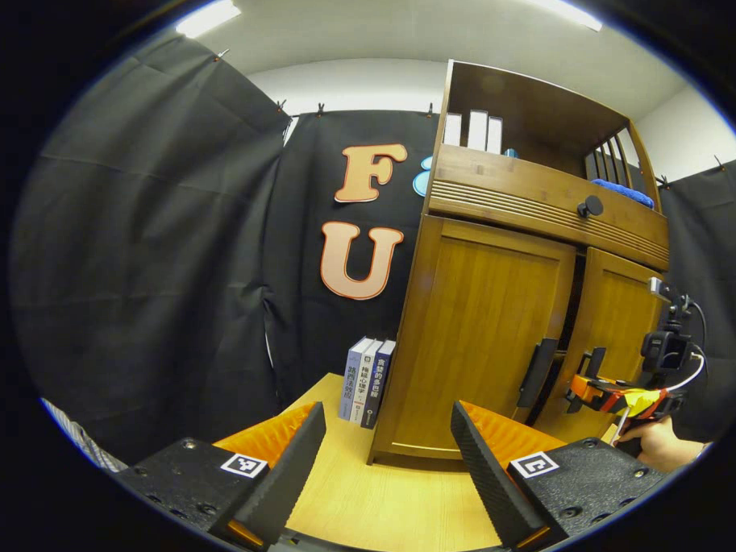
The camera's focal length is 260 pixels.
range to the brown wooden shoe cabinet @ (505, 308) - 0.368 metres.
Distance (the round knob @ (590, 207), the brown wooden shoe cabinet @ (505, 308)) - 0.246 metres.
Euclidean distance point (495, 346) to point (407, 258) - 0.641 metres.
point (405, 366) depth value - 0.398 metres.
the round knob @ (590, 207) depth estimate - 0.287 metres.
depth order point (407, 258) vs point (575, 226) - farther - Point (407, 258).
point-to-point distance point (348, 228)–point (315, 261) - 0.209 metres.
point (405, 366)–point (575, 226) distance - 0.405 metres.
